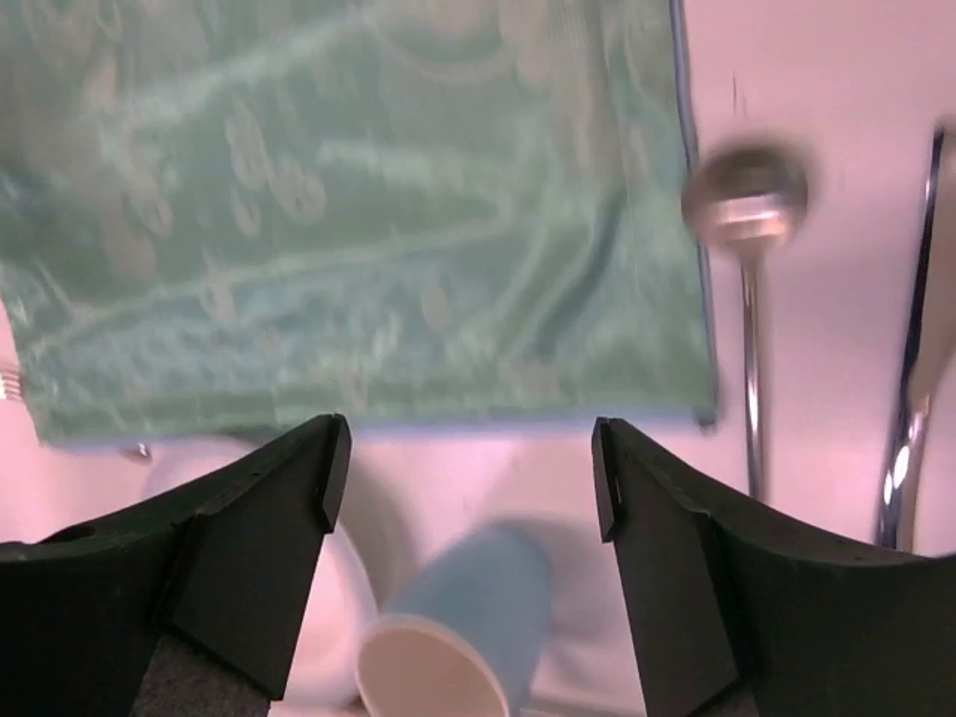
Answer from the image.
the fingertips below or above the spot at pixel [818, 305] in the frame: below
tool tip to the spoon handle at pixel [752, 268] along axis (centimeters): 11.5
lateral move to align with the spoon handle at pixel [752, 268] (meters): right by 0.120
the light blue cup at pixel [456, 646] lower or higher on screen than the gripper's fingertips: lower
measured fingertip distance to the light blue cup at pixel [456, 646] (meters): 0.145
